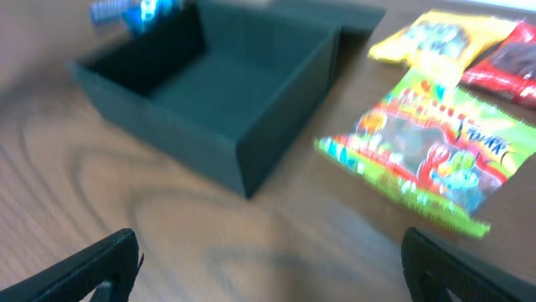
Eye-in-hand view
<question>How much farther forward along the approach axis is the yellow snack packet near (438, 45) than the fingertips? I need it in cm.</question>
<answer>28.2 cm</answer>
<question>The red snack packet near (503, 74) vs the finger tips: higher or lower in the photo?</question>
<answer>higher</answer>
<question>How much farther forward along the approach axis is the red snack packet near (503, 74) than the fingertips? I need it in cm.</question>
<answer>23.4 cm</answer>
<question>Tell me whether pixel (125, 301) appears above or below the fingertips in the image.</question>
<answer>below</answer>
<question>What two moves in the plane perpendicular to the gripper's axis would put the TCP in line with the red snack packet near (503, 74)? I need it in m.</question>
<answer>right 0.261 m, up 0.024 m</answer>
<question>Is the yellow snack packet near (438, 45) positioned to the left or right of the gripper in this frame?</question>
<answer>right</answer>
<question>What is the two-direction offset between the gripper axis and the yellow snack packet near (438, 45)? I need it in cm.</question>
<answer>right 21.0 cm, up 5.0 cm</answer>
